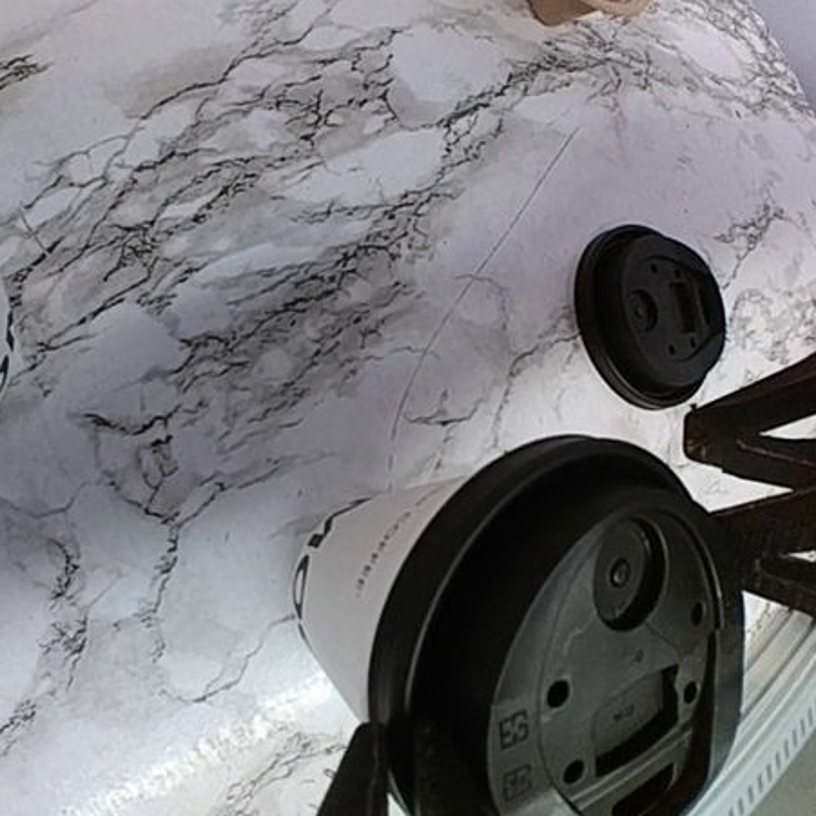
If the black lid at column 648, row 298 were slid straight up to the top edge of the photo, would it still be in the left half?
1) yes
2) no
Answer:
2) no
Swiping the black lid toward the gripper: left or right, from the camera's view?
1) left
2) right
Answer:
1) left
